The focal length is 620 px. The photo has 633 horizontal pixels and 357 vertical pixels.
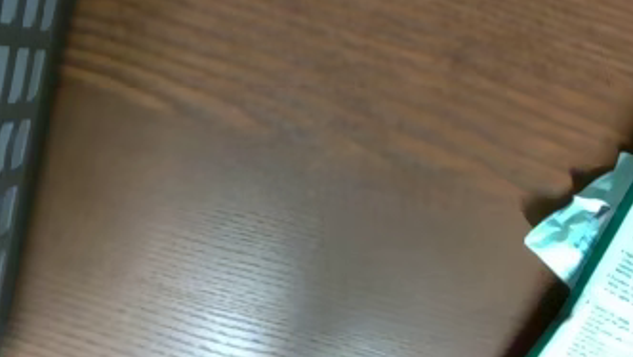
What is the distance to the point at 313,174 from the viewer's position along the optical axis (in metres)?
0.376

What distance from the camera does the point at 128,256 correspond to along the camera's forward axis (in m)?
0.389

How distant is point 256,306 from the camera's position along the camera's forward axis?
1.276 ft

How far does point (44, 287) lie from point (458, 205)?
26.1 centimetres

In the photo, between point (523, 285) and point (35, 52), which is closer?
point (35, 52)

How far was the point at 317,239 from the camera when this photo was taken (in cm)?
38.1

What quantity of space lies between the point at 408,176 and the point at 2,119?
218 millimetres

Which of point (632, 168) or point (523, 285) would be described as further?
point (523, 285)

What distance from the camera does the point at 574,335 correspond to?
1.123 ft

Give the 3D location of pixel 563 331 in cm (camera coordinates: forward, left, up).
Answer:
(34.4, -14.1, -8.7)

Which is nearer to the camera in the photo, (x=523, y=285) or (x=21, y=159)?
(x=21, y=159)

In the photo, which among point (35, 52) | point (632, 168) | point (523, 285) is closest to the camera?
point (35, 52)

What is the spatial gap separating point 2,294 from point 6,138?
111 millimetres

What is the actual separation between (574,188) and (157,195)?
0.835 ft

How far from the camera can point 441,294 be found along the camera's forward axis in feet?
1.254

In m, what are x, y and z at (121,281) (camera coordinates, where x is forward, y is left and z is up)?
(0.391, 0.120, -0.064)

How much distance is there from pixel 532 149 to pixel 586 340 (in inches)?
4.53

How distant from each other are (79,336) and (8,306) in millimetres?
46

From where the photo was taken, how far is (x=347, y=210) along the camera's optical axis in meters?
0.378

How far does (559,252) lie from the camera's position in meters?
0.354

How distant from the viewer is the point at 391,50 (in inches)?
14.31

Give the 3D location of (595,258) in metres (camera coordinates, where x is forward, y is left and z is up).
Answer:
(0.335, -0.156, -0.045)

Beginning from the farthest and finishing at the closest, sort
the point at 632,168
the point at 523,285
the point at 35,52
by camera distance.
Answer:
1. the point at 523,285
2. the point at 632,168
3. the point at 35,52
